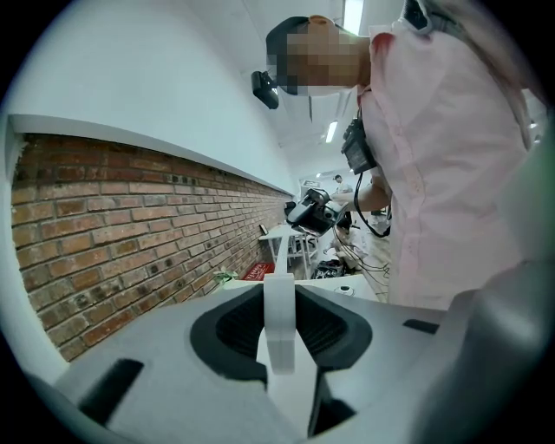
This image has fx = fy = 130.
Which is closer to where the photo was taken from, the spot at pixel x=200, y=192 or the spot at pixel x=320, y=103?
the spot at pixel x=200, y=192

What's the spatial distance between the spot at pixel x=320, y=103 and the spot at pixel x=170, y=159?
2.968 metres

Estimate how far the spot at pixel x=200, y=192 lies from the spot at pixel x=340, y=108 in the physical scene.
3.337 metres

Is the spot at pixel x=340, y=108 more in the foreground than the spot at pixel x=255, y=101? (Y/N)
N

